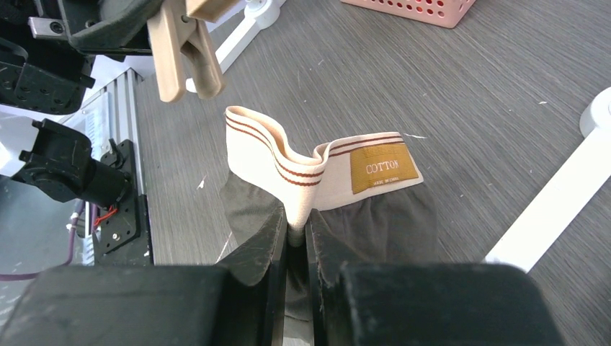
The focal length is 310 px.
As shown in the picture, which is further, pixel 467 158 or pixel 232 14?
pixel 232 14

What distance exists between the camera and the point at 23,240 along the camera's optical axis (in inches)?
22.47

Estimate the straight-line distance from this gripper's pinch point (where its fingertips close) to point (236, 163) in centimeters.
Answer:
3.8

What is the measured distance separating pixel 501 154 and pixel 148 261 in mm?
448

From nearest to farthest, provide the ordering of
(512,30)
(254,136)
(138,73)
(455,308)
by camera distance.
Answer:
1. (455,308)
2. (254,136)
3. (512,30)
4. (138,73)

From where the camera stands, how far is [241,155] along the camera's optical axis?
0.483 ft

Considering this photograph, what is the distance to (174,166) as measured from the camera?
0.49m

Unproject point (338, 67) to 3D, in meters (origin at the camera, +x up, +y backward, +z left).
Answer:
(0.153, -0.434, -0.051)

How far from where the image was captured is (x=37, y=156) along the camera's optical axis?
369 mm

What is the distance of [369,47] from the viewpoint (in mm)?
426

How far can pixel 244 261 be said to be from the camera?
82 mm

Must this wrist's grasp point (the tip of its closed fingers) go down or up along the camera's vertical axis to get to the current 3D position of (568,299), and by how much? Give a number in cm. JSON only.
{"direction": "down", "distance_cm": 7.7}

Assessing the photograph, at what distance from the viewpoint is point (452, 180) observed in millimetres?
311

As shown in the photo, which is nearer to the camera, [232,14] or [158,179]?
[158,179]

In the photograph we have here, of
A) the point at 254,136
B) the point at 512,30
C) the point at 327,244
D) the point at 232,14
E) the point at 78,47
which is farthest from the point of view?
the point at 232,14

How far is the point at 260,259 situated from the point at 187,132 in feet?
1.55

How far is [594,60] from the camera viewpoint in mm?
303

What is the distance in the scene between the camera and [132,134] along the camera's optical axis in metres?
0.57

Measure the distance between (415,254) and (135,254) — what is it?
1.238ft

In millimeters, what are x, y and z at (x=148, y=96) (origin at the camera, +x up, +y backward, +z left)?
(156, -604, 299)

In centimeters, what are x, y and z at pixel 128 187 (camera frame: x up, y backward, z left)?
(-1.6, -49.4, 27.6)

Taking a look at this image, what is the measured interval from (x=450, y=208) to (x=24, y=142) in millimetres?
482

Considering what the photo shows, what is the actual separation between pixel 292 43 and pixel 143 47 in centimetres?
34.6

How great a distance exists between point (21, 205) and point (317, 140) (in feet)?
2.09

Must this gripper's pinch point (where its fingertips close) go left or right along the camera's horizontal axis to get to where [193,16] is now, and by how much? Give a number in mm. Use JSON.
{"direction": "left", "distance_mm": 41}

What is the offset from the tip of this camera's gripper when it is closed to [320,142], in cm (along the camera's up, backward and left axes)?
(6.1, -24.5, -2.7)

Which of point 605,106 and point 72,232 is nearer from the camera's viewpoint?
point 605,106
